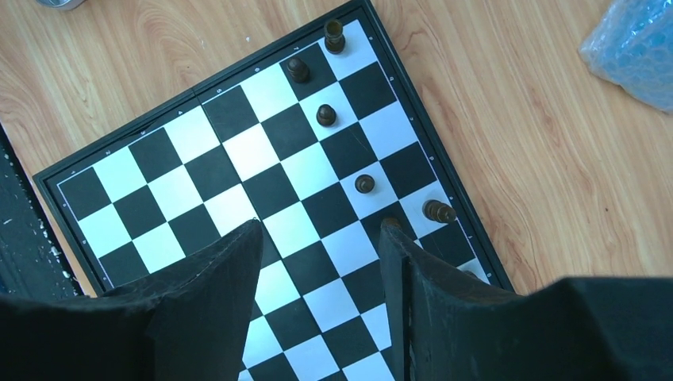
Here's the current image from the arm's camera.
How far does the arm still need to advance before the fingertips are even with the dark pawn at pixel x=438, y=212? 6.3 cm
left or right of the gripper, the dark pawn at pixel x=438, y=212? Right
